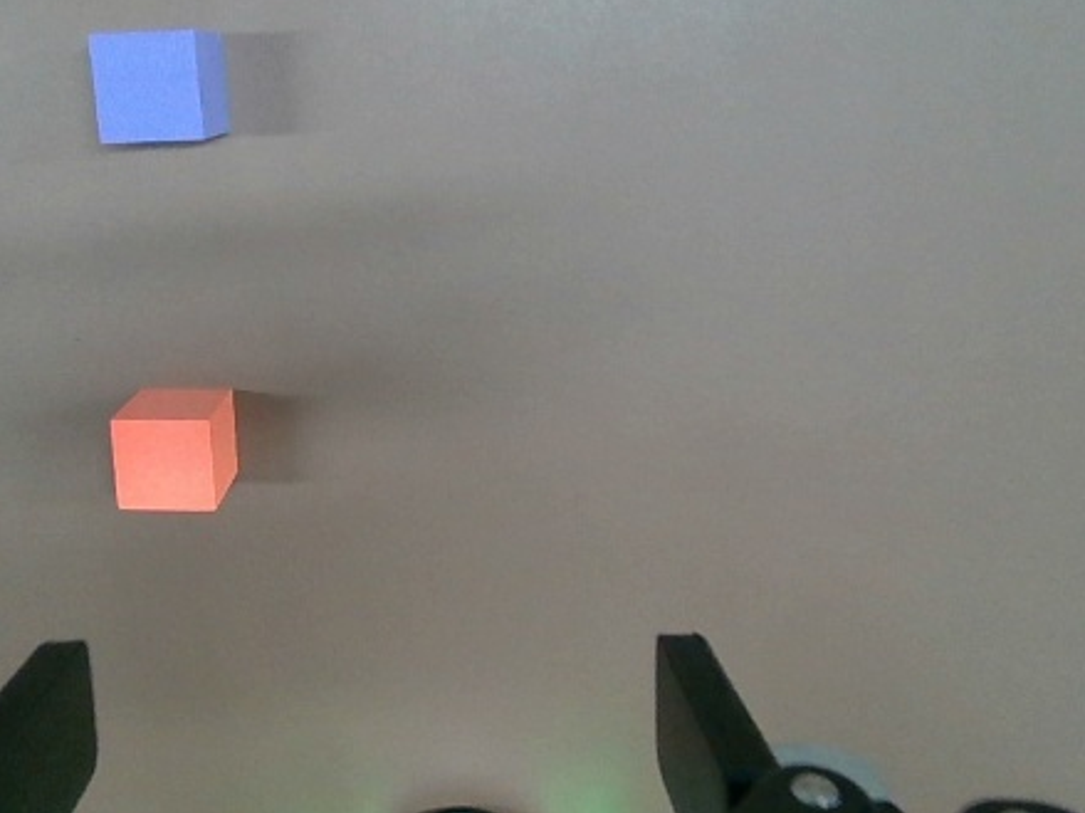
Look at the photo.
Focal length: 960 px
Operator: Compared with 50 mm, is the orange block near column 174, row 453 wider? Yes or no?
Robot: Yes
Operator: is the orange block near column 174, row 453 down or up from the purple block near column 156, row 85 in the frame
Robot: down
